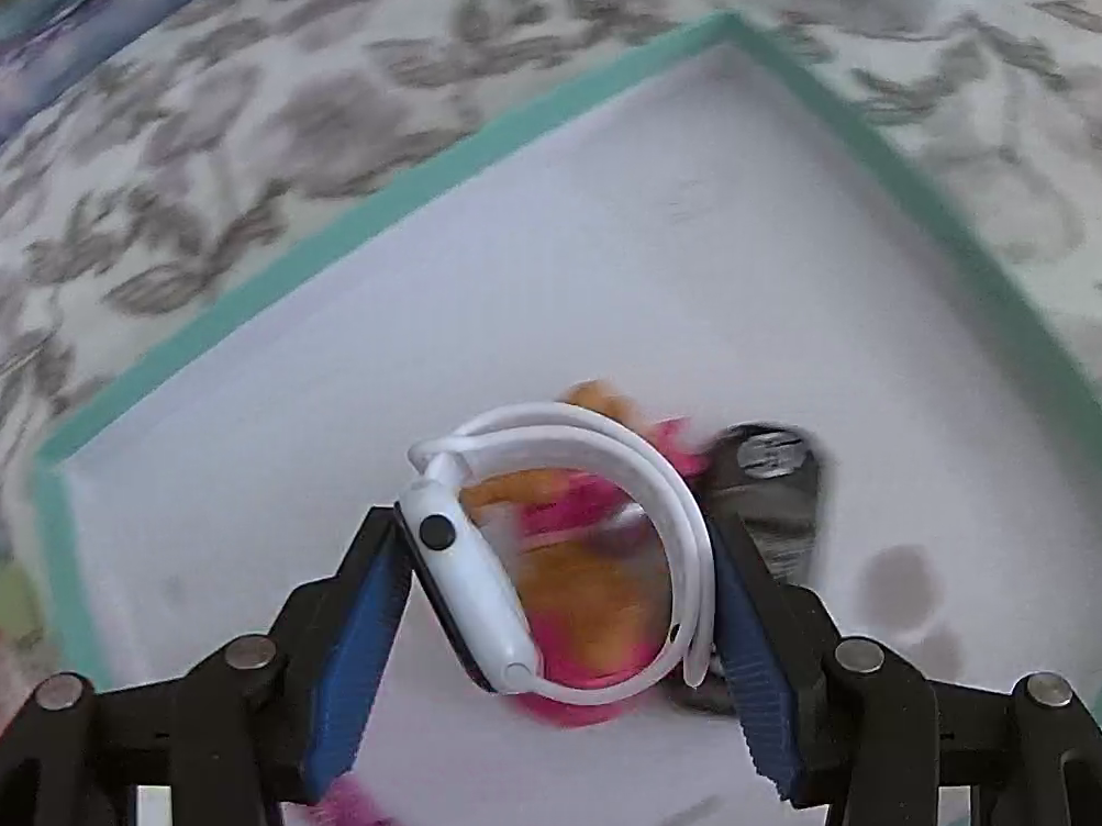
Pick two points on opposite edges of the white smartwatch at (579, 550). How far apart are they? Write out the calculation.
Physical size ~ 4.8 cm
Endpoints: (425, 588), (703, 521)
Size in the image = sqrt((703 - 425)**2 + (588 - 521)**2) = 286 px
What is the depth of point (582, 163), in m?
0.22
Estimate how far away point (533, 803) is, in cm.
15.0
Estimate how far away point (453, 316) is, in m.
0.21
